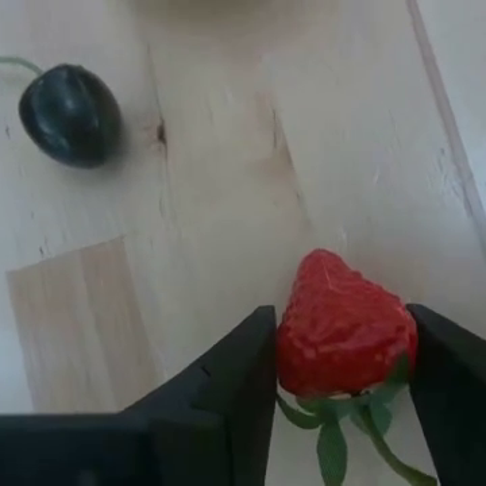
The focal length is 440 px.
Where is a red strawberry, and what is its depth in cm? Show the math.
Location: (346, 332)
Edge pixels: (282, 323), (415, 323)
Size in the image = 415 − 282 = 133 px
Real size ≈ 2.6 cm
Depth = focal length × real size / size in the image = 440 × 2.6 / 133 = 8.6 cm
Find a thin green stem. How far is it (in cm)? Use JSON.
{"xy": [402, 467], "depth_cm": 11.0}
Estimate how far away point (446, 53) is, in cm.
11.5
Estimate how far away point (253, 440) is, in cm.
7.4
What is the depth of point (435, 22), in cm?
11.6
